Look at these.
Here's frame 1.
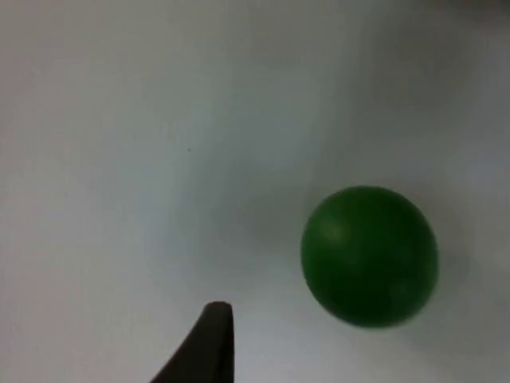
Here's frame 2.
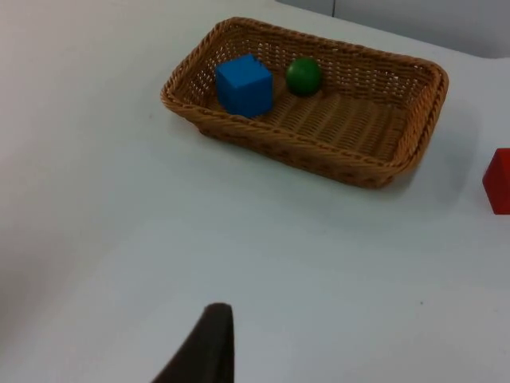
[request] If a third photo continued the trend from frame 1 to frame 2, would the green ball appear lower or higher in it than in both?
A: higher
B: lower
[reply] A
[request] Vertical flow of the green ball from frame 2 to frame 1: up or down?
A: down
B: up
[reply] A
